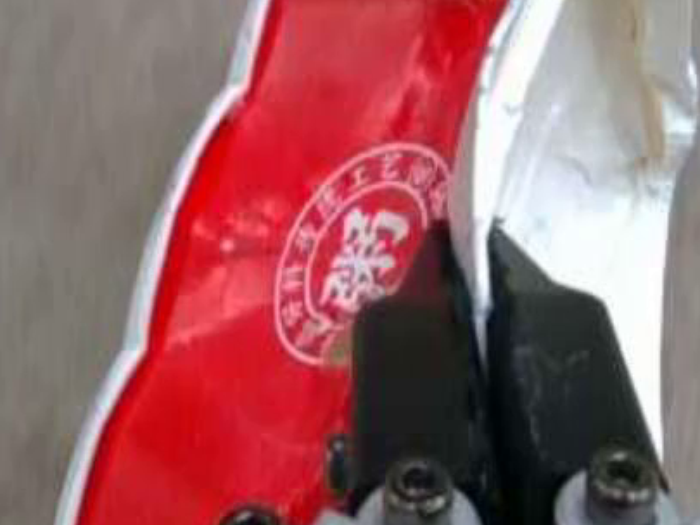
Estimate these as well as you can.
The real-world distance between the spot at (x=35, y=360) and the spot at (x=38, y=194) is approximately 3 centimetres.
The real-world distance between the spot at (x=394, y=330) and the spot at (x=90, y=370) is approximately 9 centimetres.
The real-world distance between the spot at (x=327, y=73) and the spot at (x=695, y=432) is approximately 9 centimetres.
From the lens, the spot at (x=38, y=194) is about 20 centimetres away.
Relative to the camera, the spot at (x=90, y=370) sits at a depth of 18 centimetres.
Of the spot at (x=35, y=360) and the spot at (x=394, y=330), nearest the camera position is the spot at (x=394, y=330).
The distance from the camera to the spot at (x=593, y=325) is 11 centimetres.
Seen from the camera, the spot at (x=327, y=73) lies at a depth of 17 centimetres.
